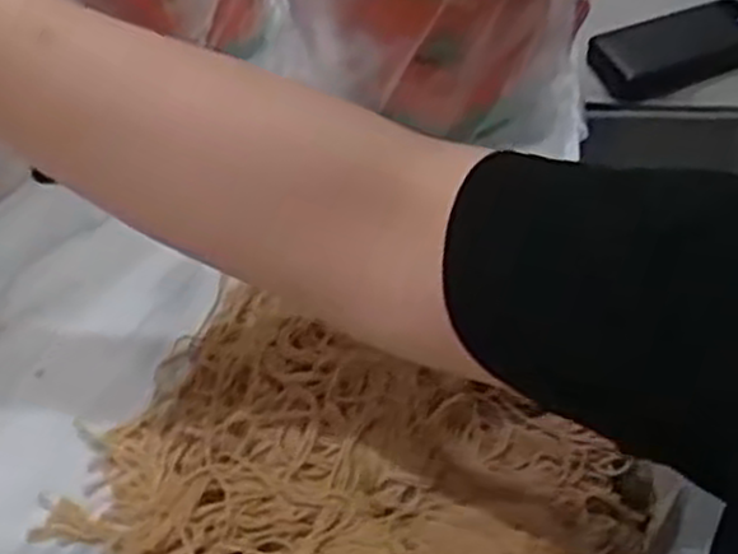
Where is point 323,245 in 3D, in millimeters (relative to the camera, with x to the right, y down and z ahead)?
(-17, -12, 391)

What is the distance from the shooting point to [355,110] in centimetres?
39.1

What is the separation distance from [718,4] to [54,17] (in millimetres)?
676

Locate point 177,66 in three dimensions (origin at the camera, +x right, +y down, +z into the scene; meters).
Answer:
(-0.072, -0.079, 0.384)

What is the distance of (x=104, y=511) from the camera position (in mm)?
513

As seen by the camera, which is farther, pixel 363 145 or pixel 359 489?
pixel 359 489

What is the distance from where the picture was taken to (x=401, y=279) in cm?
39.4

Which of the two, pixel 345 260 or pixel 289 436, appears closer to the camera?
pixel 345 260

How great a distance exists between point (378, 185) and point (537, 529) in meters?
0.18

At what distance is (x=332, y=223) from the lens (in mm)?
387

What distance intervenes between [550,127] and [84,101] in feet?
1.27

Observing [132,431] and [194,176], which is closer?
[194,176]

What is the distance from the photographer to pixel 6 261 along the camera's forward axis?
65.2 centimetres

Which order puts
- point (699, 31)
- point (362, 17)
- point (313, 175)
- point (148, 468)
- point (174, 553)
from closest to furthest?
point (313, 175)
point (174, 553)
point (148, 468)
point (362, 17)
point (699, 31)

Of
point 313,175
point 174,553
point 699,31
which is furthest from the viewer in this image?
point 699,31

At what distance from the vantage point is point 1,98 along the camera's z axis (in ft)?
1.24

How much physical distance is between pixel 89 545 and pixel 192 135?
0.23 meters

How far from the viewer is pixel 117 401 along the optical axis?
560mm

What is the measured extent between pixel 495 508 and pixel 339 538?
0.08m

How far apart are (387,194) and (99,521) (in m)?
0.24

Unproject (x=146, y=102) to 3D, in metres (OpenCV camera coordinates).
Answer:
(-0.083, -0.065, 0.381)

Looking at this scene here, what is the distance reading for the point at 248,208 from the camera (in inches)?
15.36

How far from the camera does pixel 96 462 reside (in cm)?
53.6
